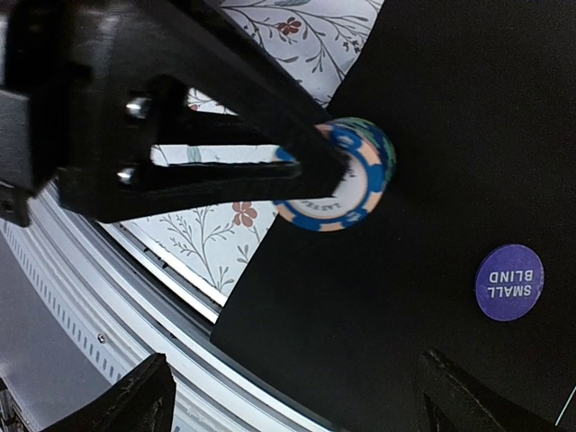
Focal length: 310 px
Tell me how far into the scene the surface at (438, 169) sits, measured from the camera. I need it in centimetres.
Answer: Roughly 15.7 centimetres
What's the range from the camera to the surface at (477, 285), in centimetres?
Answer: Roughly 15.0 centimetres
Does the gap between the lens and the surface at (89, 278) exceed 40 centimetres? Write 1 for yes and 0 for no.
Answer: 0
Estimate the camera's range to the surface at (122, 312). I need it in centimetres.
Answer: Roughly 23.3 centimetres
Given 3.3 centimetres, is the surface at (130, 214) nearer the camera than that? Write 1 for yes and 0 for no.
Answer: 0
